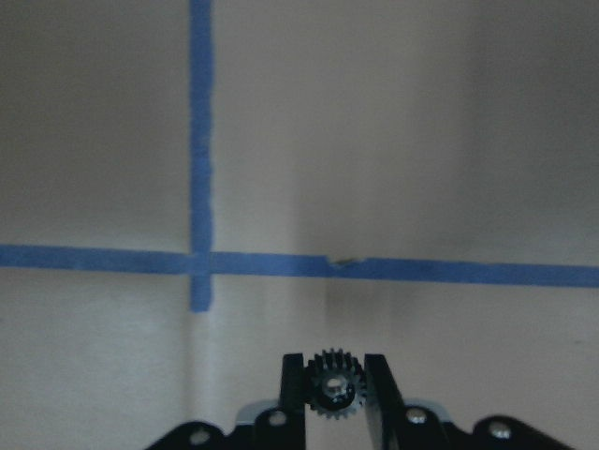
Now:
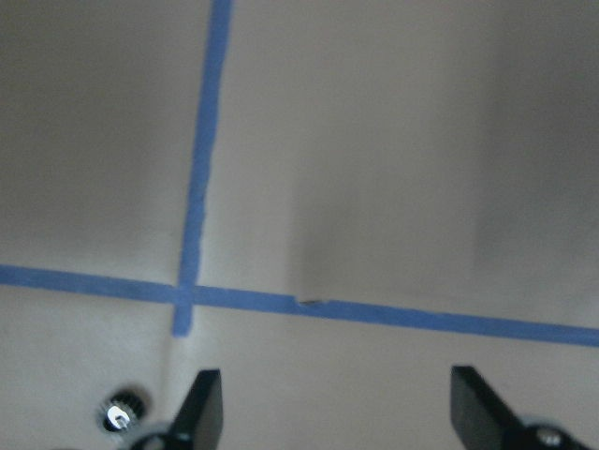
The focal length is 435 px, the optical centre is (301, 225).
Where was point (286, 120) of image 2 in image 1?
[302, 46]
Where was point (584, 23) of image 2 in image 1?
out of view
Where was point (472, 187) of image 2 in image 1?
[527, 110]
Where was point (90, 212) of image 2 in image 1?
[82, 175]
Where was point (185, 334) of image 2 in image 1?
[206, 308]
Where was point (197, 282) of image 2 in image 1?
[213, 248]
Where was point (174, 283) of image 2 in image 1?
[187, 251]
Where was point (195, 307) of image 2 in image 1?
[213, 276]
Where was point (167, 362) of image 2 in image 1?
[186, 342]
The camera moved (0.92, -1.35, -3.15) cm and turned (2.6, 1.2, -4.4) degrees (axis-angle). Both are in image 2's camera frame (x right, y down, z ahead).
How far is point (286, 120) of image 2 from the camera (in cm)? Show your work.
Match in image 1: (302, 46)
Lens distortion: small
Corrected for the turn = (302, 46) rotated by (-2.6, -1.2, 4.4) degrees = (306, 69)
Disparity in y = 69 - 120 = -51 px
Pixels from centre = 69 - 225 = -156 px
Depth = (focal length · move down - pixels from centre · move ahead) / disparity = (435 · (-1.35) - (-156) · (-3.15)) / (-51) = (-587.25 - 491.4) / (-51) = -1078.65 / (-51) = 21.2 cm
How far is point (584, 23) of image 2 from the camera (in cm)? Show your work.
Match in image 1: out of view, so can't triangulate
Estimated depth ≈ 21.2 cm
